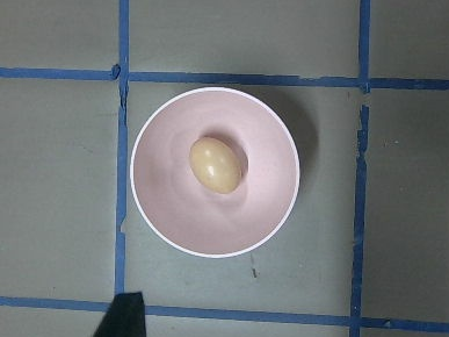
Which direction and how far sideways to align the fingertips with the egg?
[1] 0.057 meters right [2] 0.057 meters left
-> 2
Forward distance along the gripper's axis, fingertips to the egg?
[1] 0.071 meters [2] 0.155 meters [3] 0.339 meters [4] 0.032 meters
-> 3
